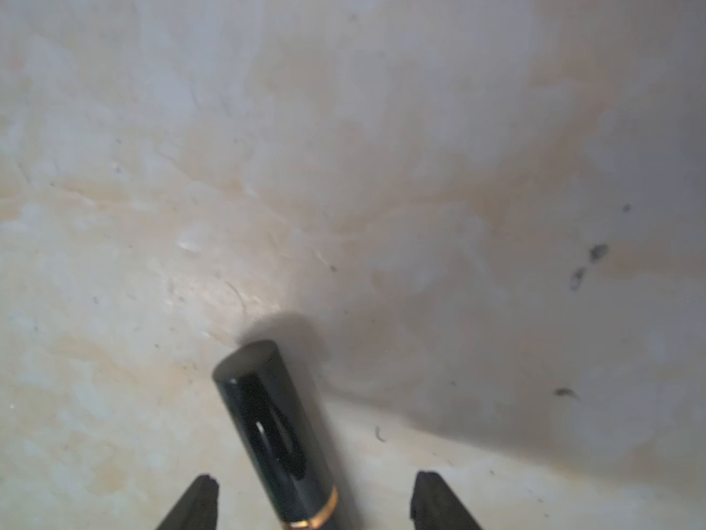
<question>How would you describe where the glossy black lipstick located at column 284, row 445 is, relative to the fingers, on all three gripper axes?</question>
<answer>left 0.9 centimeters, up 0.5 centimeters and forward 0.6 centimeters</answer>
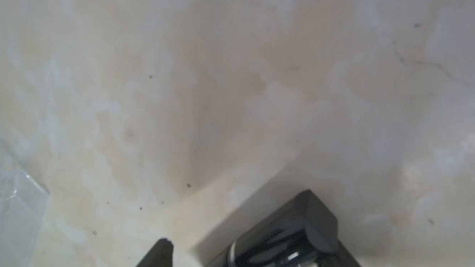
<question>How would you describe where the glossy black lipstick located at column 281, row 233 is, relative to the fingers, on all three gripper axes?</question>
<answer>right 1.2 centimeters, up 1.5 centimeters and back 0.7 centimeters</answer>
